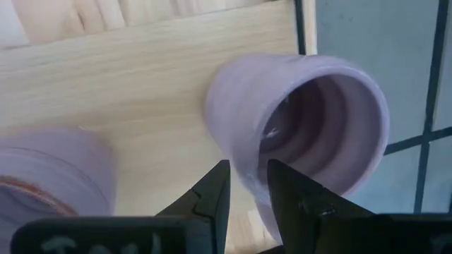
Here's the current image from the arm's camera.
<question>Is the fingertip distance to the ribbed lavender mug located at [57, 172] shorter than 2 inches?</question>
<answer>no</answer>
